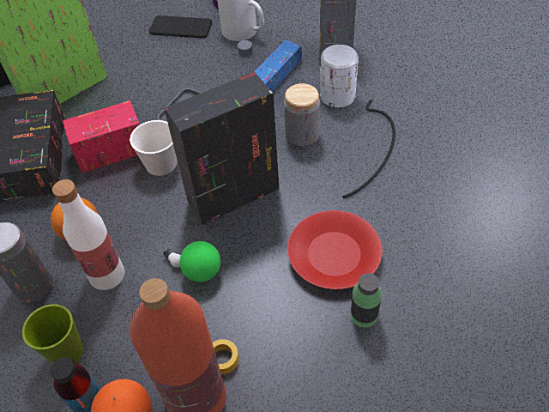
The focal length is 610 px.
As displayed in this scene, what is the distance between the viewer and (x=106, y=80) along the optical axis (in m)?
1.350

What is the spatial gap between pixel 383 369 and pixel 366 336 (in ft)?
0.187

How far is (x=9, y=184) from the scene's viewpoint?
1.117 meters

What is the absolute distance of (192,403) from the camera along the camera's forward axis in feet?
2.634

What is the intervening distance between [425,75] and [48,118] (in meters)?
0.781

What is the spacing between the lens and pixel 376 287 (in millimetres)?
881

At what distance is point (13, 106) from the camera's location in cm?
120.1

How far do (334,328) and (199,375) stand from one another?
276 mm

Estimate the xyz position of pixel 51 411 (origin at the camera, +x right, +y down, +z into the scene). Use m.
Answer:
(-0.325, 0.300, 0.897)

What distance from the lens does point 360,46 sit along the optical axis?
4.538 ft

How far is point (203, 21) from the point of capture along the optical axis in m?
1.456

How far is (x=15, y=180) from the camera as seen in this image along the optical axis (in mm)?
1113

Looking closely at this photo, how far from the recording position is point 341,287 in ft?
3.203

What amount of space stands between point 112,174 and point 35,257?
0.867 feet

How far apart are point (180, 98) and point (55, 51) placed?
0.860 feet

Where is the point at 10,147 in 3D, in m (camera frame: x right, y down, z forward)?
(-0.486, -0.108, 1.133)

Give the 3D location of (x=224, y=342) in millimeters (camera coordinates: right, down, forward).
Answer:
(-76, 207, 931)
